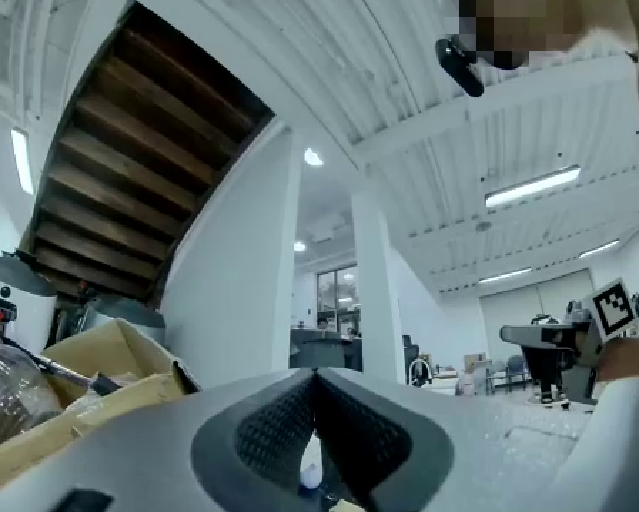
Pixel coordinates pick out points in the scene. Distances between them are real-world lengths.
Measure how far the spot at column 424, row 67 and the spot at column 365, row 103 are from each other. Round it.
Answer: Around 53 cm, point to point.
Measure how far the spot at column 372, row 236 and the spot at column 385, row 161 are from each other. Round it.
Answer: Around 87 cm, point to point.
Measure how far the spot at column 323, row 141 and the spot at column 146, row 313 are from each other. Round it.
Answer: Around 175 cm, point to point.
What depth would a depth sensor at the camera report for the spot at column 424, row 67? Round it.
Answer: Depth: 122 cm.
